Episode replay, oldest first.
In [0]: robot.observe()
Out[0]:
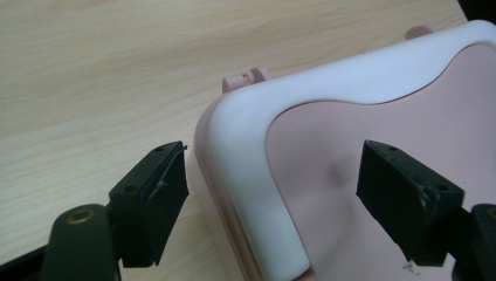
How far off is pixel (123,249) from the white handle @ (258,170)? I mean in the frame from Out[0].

5.2 centimetres

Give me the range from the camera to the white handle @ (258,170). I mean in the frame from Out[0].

10.0 centimetres

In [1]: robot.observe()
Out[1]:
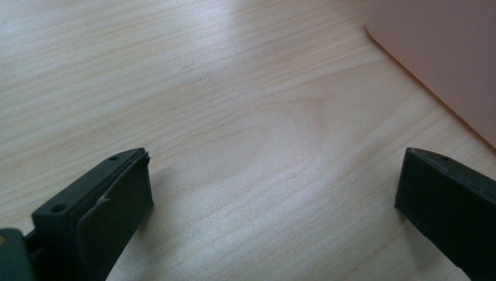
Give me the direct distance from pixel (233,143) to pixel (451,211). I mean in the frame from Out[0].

7.0 centimetres

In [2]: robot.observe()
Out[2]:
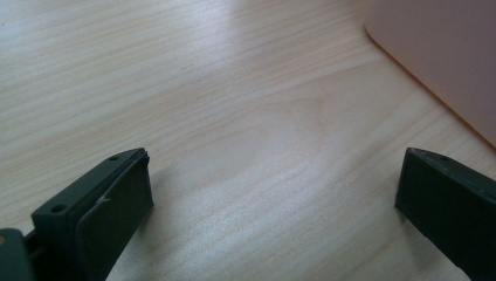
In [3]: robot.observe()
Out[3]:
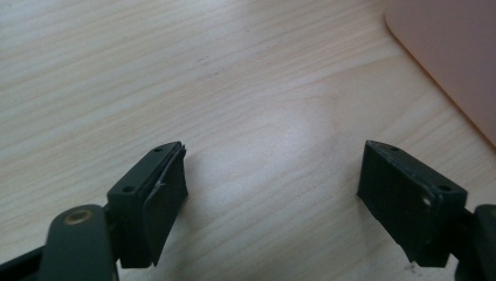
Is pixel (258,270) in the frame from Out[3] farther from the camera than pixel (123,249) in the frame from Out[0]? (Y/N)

Y

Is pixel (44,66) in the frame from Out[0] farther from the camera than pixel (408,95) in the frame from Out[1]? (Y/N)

Y

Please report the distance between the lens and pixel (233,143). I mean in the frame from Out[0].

9.9 centimetres

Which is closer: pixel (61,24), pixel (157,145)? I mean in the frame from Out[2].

Pixel (157,145)

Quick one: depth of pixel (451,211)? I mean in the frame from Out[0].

6.5 centimetres

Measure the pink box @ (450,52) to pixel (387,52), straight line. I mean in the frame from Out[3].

2.7 centimetres

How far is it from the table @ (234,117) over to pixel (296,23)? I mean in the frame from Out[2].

7.1 centimetres

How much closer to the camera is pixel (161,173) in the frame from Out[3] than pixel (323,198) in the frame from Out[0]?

3.3 centimetres

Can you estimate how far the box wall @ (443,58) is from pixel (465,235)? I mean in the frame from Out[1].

7.9 centimetres

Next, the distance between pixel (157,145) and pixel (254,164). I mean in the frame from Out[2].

4.2 centimetres

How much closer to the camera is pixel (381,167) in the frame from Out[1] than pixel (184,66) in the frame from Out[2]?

2.3 centimetres

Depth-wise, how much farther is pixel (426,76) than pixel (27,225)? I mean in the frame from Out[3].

2.6 centimetres

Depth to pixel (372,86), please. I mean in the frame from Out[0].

12.5 centimetres

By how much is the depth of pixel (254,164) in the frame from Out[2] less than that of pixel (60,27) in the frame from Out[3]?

2.6 centimetres

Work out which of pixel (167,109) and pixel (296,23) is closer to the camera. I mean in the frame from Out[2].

Pixel (167,109)

